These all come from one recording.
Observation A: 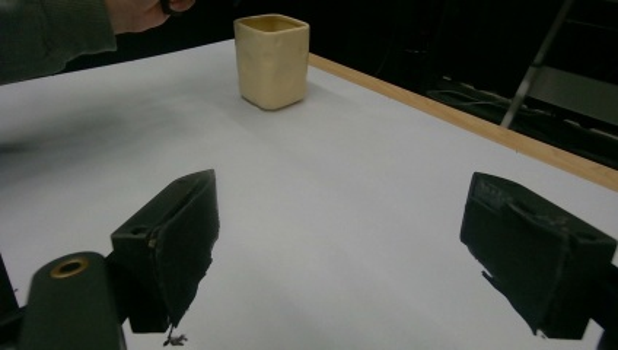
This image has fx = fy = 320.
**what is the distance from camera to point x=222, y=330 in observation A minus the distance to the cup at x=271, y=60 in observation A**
-18.8 cm.

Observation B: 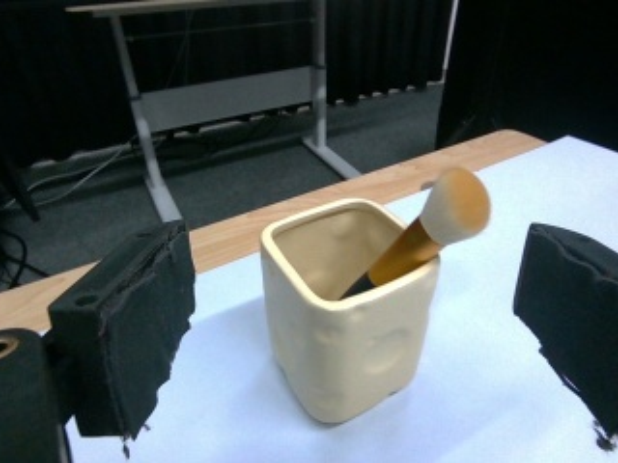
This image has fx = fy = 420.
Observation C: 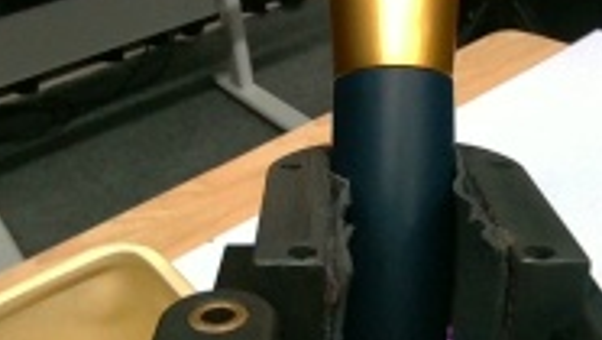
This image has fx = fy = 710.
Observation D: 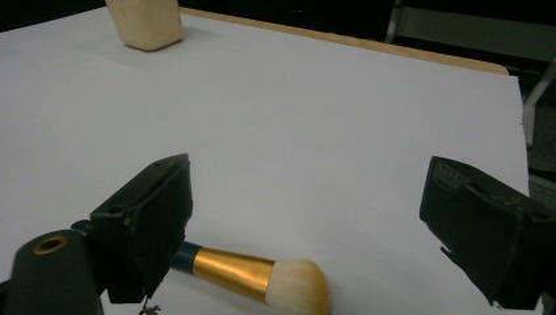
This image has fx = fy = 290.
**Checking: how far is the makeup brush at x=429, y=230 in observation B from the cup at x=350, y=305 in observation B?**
5.6 cm.

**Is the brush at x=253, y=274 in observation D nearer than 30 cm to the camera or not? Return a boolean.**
True

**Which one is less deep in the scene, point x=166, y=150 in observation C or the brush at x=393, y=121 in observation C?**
The brush at x=393, y=121 in observation C.

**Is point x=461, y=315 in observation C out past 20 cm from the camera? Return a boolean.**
False

